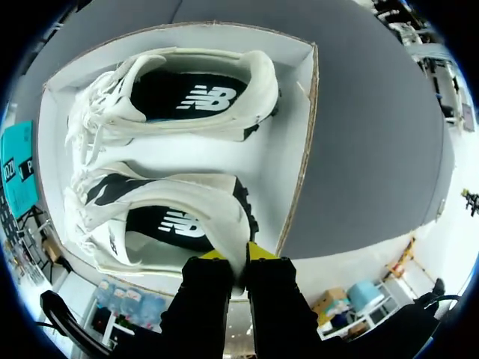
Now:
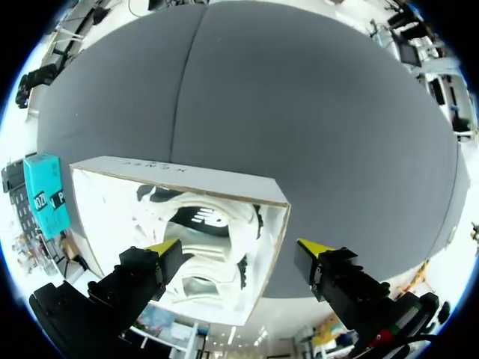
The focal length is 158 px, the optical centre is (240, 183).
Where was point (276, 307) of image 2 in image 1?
hidden
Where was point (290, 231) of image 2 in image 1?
hidden
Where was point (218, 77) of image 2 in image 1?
out of view
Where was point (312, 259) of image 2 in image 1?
on the gripper
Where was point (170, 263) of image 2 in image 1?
on the gripper
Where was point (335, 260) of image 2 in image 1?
on the gripper
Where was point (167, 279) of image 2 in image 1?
on the gripper
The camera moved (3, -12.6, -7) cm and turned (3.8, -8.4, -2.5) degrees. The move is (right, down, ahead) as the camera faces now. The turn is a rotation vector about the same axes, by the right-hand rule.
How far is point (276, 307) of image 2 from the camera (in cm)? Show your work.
In image 1: hidden, so can't triangulate
Depth: about 32.9 cm
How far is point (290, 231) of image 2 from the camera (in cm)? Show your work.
In image 1: hidden, so can't triangulate
Depth: about 26.5 cm
